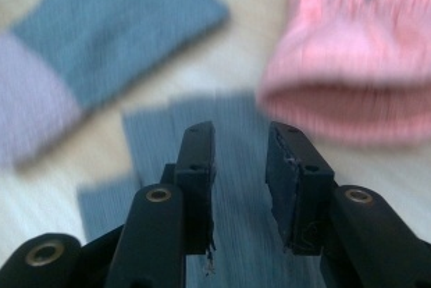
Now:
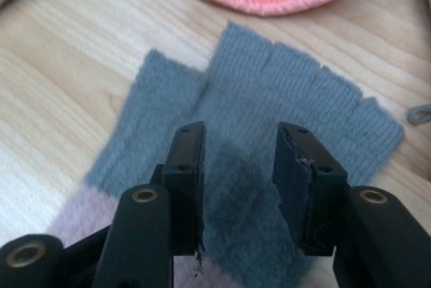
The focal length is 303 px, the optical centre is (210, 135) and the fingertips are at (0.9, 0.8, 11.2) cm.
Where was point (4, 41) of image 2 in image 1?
[80, 158]
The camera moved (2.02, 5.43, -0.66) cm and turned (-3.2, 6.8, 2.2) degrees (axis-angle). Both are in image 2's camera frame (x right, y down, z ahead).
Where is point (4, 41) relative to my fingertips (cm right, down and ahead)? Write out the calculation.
In image 1: (80, 158)
Lens distortion: small
With the camera's turn undone = (80, 158) rotated by (3.2, -6.8, -2.2) degrees = (36, 148)
Shift in y = 148 - 41 = 107 px
Pixels from centre = 148 - 135 = 13 px
Depth = (focal length · move down - pixels from centre · move ahead) / shift = (303 · 5.43 - 13 · (-0.66)) / 107 = (1645.29 - (-8.58)) / 107 = 1653.87 / 107 = 15.5 cm
Right of the camera = (x - centre x) · depth / focal length = (4 - 210) · 15.5 / 303 = -10.5 cm
Down from the camera = (y - centre y) · depth / focal length = (41 - 135) · 15.5 / 303 = -4.8 cm
Offset = (right, down, depth) - fingertips = (-10.5, -4.8, 15.5) - (0.9, 0.8, 11.2) = (-11.4, -5.6, 4.3) cm
Between the fingers? no
